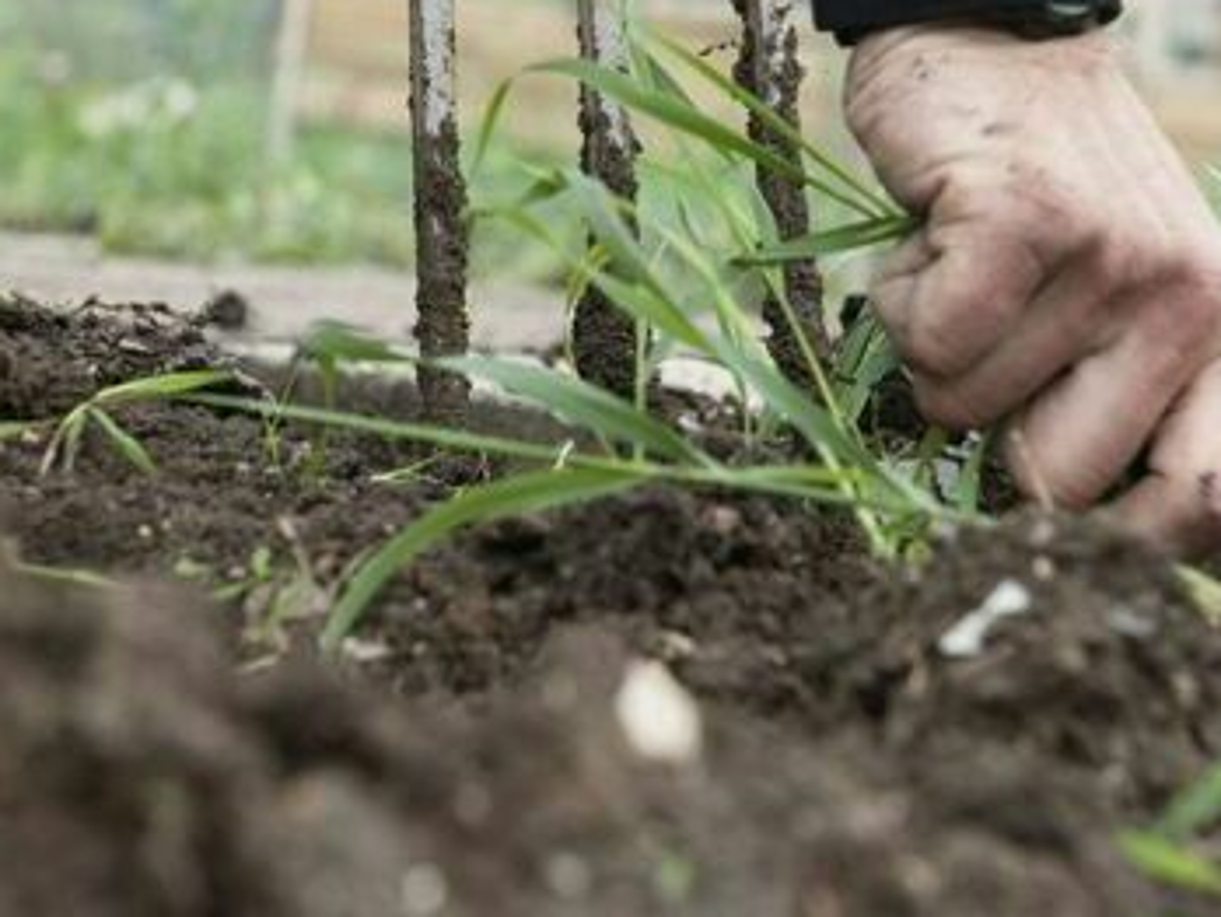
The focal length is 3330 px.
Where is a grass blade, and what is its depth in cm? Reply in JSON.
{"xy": [460, 519], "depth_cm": 107.9}
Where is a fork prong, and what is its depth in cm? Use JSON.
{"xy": [439, 155], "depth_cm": 144.1}
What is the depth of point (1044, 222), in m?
1.173
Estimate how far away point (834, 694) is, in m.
1.034
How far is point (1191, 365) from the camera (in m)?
1.220
